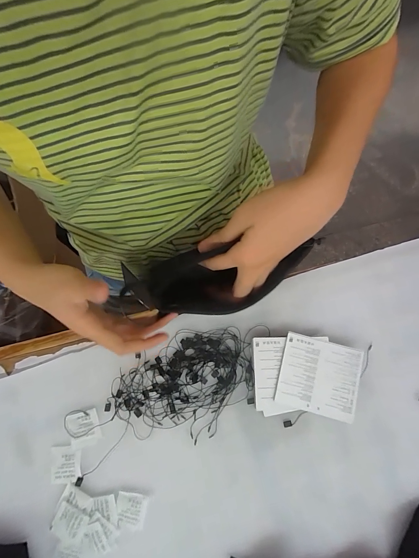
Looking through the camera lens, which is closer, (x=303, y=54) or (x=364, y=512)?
(x=303, y=54)

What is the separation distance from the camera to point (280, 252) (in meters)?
0.267

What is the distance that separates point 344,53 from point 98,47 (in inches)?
9.33

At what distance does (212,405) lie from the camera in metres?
0.377

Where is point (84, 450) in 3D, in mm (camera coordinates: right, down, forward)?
(-162, 222, 370)

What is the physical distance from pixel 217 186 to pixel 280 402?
10.80 inches

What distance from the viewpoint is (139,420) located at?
375mm

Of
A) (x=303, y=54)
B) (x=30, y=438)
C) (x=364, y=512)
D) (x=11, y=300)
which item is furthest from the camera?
(x=11, y=300)

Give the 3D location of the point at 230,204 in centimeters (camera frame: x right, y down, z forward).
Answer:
(2.7, -9.4, 36.0)

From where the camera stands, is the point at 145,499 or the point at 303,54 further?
the point at 145,499

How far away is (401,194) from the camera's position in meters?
1.372

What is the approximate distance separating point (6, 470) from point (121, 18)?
492mm

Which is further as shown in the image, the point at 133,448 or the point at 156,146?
the point at 133,448

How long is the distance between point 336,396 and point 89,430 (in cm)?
32.1

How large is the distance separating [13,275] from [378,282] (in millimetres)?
455

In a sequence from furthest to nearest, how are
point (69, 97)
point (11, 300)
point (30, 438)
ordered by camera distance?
1. point (11, 300)
2. point (30, 438)
3. point (69, 97)

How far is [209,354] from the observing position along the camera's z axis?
1.270 feet

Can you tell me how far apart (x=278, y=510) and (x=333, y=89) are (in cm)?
49.3

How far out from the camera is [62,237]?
0.463 metres

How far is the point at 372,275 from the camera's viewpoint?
41.2cm

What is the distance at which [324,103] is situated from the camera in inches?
12.38

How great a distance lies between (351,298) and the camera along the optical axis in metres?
0.406

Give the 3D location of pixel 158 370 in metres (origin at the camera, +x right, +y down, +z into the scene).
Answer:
(-0.069, 0.123, 0.385)
